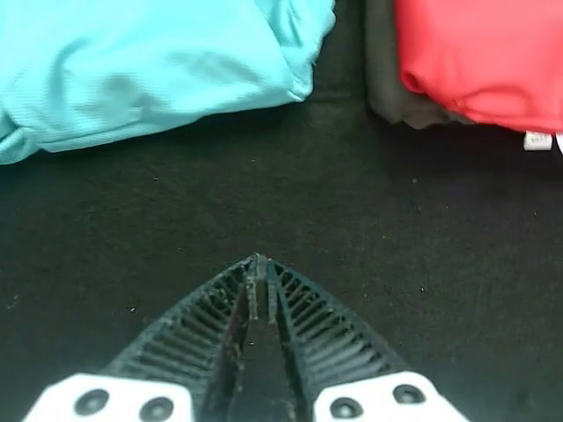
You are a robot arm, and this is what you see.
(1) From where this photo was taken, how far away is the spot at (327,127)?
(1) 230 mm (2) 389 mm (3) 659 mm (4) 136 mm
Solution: 1
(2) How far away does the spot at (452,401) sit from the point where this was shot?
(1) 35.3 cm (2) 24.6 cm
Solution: 2
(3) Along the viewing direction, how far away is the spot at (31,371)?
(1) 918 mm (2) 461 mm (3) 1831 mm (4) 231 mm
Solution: 4
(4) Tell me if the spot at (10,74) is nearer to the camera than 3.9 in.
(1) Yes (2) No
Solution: 2
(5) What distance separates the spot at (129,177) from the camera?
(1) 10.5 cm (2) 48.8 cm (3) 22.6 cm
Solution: 3
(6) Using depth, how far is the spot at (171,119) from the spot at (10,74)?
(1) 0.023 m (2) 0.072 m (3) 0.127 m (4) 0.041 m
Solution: 2
